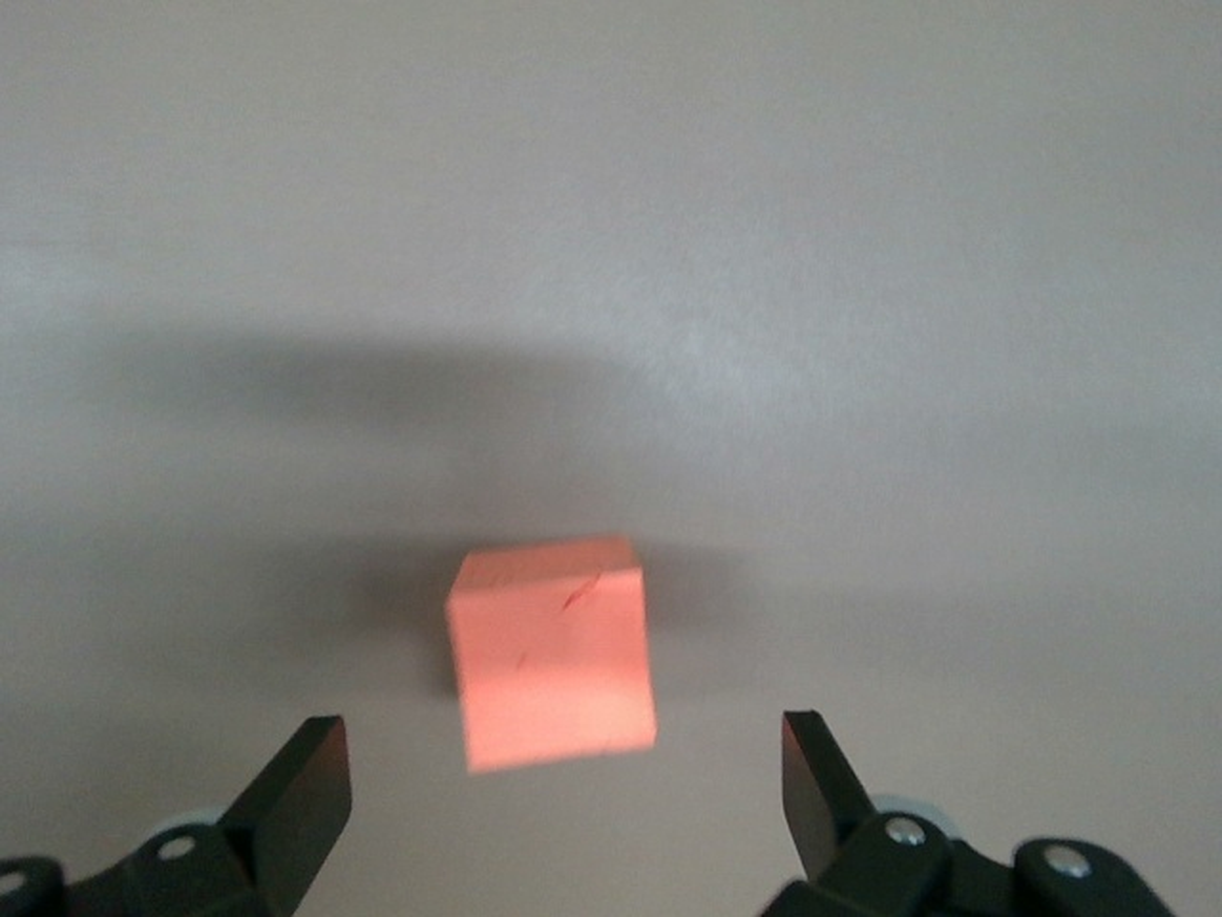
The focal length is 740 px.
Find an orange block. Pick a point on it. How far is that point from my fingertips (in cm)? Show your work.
Where the fingertips would meet: at (567, 730), depth ≈ 16.4 cm
Orange block: at (554, 654), depth ≈ 24.0 cm
Ahead = object depth - fingertip depth = 24.0 - 16.4 = 7.6 cm
Right of the fingertips ≈ -0.9 cm
Down from the fingertips ≈ 0.3 cm
Straight-line distance = sqrt(ahead^2 + right^2 + down^2) = sqrt(7.6^2 + (-0.9)^2 + 0.3^2) = 7.7 cm
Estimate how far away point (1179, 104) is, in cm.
28.9
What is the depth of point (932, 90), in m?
0.282
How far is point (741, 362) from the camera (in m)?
0.289
